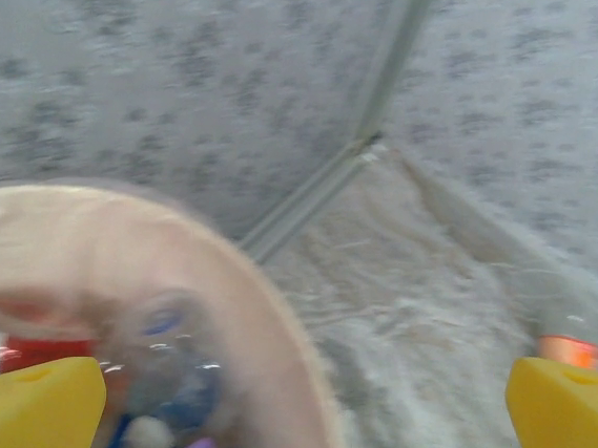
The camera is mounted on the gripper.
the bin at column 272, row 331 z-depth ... 20 centimetres.
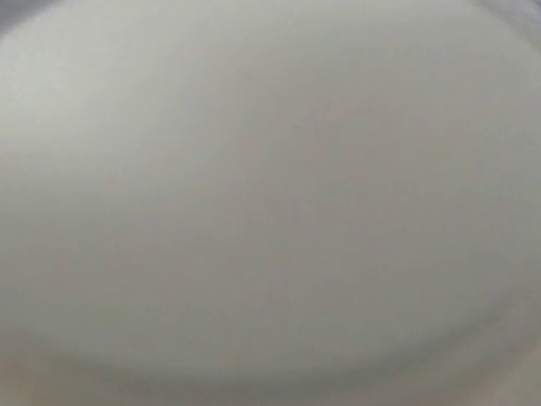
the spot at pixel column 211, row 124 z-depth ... 7 centimetres.
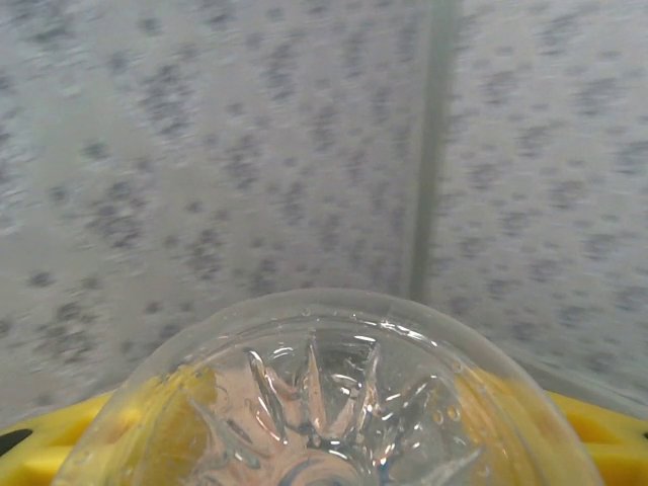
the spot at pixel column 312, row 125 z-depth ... 40 centimetres.
